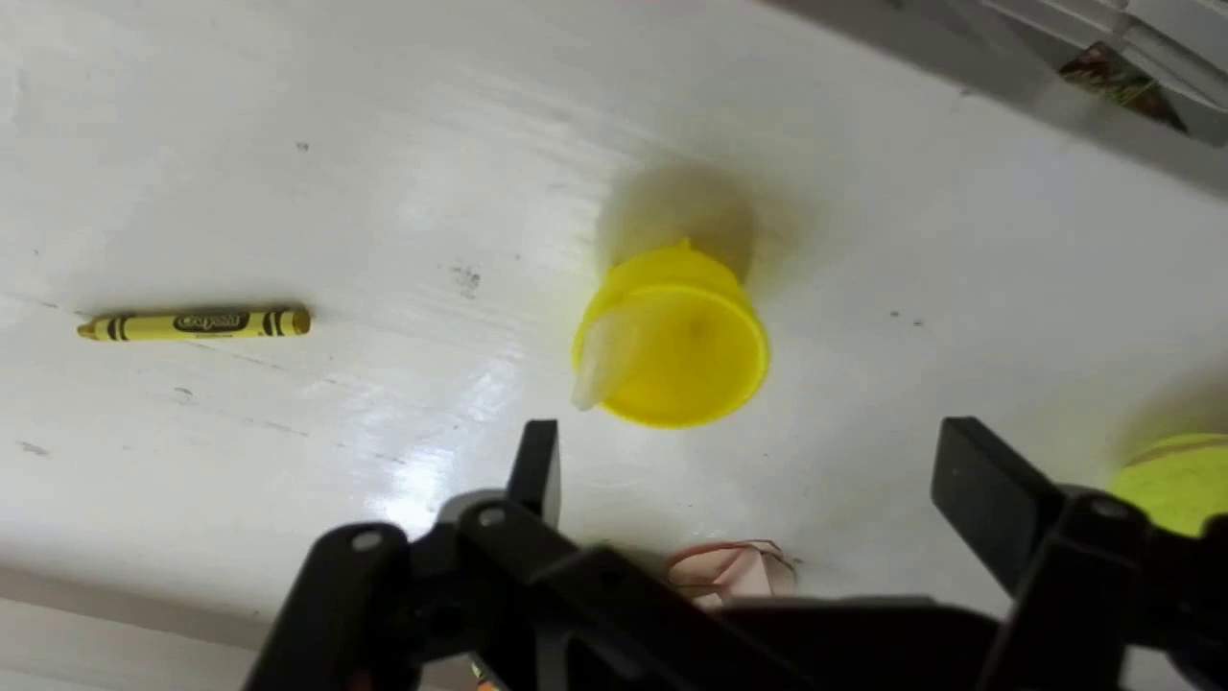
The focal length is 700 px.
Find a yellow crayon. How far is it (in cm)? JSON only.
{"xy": [205, 324], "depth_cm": 25.0}
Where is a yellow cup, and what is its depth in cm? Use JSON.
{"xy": [700, 374], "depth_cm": 23.0}
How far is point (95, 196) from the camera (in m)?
0.225
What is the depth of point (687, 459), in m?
0.295
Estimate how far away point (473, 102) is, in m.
0.196
